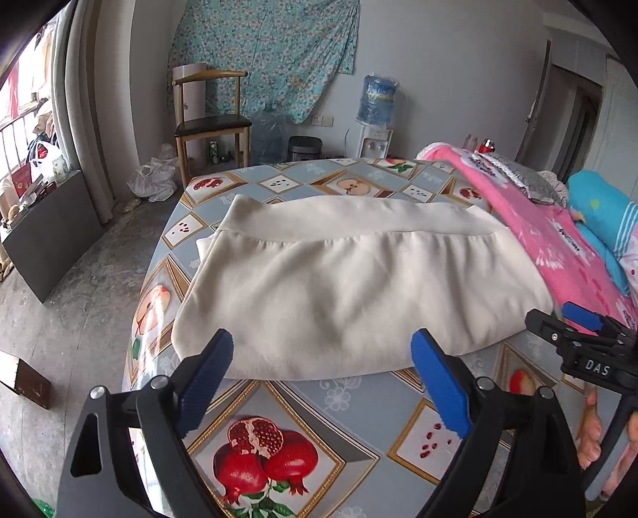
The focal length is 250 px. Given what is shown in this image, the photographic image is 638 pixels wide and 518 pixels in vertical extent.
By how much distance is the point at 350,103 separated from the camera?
153.7cm

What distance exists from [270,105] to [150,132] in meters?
0.851

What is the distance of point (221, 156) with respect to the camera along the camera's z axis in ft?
5.069

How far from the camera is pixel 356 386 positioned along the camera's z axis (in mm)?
194

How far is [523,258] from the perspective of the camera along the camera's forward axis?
294 millimetres

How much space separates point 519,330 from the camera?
0.764 ft

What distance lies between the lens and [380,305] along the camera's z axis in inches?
8.87

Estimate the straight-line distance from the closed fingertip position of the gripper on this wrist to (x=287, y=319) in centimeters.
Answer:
7.7

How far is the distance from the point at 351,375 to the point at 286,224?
19.3 cm

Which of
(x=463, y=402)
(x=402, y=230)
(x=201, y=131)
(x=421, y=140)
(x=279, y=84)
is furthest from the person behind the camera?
(x=421, y=140)

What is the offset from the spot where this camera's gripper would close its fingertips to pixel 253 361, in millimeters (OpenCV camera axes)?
(-49, 36, 42)

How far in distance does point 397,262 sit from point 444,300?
2.62 inches

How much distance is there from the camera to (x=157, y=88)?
3.203 ft

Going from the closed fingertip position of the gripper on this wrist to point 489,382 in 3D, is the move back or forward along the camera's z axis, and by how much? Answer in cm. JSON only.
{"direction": "back", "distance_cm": 6.4}

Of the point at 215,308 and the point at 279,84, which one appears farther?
the point at 279,84

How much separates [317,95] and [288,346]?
5.903ft

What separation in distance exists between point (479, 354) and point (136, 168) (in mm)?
1651

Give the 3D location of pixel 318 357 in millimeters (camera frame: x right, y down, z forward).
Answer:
(0, 70, 183)

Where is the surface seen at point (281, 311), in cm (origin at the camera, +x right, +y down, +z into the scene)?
(-3.2, 3.7, 20.8)

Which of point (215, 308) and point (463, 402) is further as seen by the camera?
point (215, 308)

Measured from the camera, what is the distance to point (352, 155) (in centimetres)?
175.1

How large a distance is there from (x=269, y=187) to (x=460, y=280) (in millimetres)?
349

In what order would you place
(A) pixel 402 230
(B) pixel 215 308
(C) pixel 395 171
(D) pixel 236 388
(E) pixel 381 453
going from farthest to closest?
(C) pixel 395 171 → (A) pixel 402 230 → (B) pixel 215 308 → (D) pixel 236 388 → (E) pixel 381 453

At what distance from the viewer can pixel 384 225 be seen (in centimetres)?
29.4

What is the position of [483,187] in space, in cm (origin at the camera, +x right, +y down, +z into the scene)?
(44.8, -22.0, 53.3)

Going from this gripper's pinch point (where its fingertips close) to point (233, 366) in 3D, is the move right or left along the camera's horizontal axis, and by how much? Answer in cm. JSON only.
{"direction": "left", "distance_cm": 6.4}

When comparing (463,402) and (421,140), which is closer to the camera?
(463,402)
